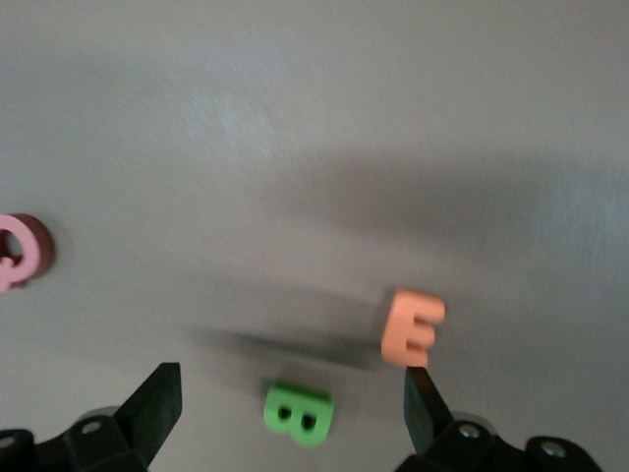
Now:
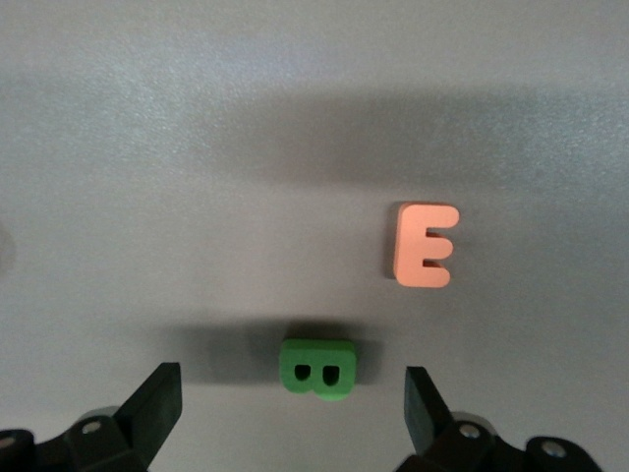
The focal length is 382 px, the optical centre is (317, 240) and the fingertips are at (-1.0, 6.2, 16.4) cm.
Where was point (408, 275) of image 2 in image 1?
[391, 351]
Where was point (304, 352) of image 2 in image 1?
[289, 395]
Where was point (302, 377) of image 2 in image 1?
[283, 417]
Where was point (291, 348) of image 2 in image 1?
[279, 389]
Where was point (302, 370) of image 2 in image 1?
[284, 411]
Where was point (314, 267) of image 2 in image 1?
[313, 323]
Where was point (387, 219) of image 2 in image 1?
[383, 298]
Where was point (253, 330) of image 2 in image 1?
[251, 364]
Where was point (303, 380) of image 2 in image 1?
[283, 421]
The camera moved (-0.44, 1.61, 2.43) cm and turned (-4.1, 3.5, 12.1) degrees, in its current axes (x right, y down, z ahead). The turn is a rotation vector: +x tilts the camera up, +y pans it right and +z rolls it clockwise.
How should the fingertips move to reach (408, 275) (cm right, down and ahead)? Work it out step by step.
Same point in image 1: (391, 351)
Lens distortion: small
Without the rotation = (391, 351) rotated by (4.1, -3.5, -12.1) degrees = (384, 306)
Parallax in y = 306 - 275 = 31 px
Pixels from centre = 306 - 240 = 66 px
Depth = (focal length * move down - pixels from centre * move ahead) / parallax = (382 * 1.61 - 66 * 2.43) / 31 = (615.02 - 160.38) / 31 = 454.64 / 31 = 14.7 cm
Right of the camera = (x - centre x) * depth / focal length = (408 - 317) * 14.7 / 382 = 3.5 cm
Down from the camera = (y - centre y) * depth / focal length = (275 - 240) * 14.7 / 382 = 1.3 cm
From the fingertips = (right, down, depth) - fingertips = (3.5, 1.3, 14.7) - (-1.0, 6.2, 16.4) = (4.5, -4.9, -1.7) cm
Would closing now pinch that exact spot? no
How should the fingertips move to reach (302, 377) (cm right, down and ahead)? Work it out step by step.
Same point in image 1: (283, 417)
Lens distortion: small, but the point shifts too little to triangulate reliably
Depth ≈ 16.0 cm
Right of the camera = (x - centre x) * depth / focal length = (302 - 317) * 16.0 / 382 = -0.6 cm
Down from the camera = (y - centre y) * depth / focal length = (377 - 240) * 16.0 / 382 = 5.7 cm
From the fingertips = (right, down, depth) - fingertips = (-0.6, 5.7, 16.0) - (-1.0, 6.2, 16.4) = (0.4, -0.5, -0.4) cm
Would closing now pinch that exact spot? yes
